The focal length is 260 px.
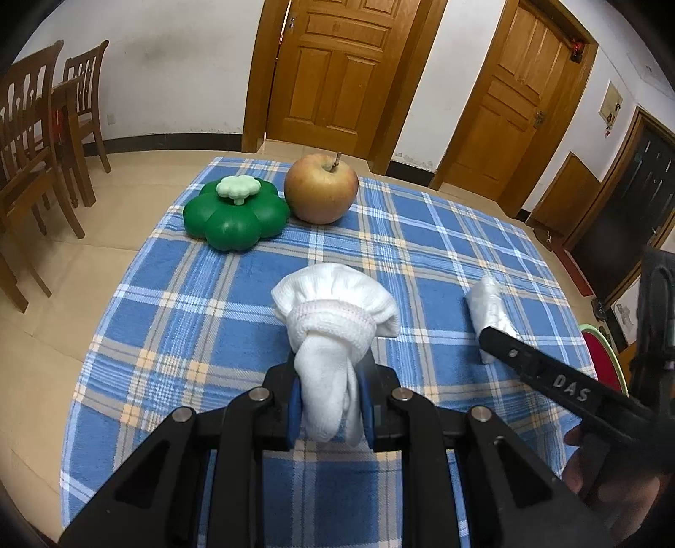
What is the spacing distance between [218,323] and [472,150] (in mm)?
2206

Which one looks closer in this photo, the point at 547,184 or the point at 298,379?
the point at 298,379

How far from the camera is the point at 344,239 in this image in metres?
0.243

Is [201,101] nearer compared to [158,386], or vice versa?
[158,386]

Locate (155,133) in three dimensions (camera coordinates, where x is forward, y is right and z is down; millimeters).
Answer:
(1274, -1250, -1011)

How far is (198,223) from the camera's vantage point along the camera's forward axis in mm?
188

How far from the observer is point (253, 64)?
105.3 centimetres

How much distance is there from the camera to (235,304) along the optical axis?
0.560 feet

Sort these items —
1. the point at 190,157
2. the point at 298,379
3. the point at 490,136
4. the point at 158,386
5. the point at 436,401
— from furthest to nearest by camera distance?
the point at 490,136 > the point at 190,157 > the point at 436,401 > the point at 158,386 > the point at 298,379

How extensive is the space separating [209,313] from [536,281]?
401 millimetres

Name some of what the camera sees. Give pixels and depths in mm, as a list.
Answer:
- red-yellow apple (322, 188): 211 mm
- green flower-shaped toy (236, 213): 194 mm
- white rolled sock (336, 325): 96 mm
- blue plaid tablecloth (422, 236): 278 mm

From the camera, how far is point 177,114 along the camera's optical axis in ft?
3.975

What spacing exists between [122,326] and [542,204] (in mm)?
2757

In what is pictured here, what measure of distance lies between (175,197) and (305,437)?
52.66 inches

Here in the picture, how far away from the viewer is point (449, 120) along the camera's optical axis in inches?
52.81

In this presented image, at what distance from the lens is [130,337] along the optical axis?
0.130 meters

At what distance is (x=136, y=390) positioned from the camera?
11.1cm

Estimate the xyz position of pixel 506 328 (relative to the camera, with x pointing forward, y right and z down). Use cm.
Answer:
(17.7, 14.2, 4.1)
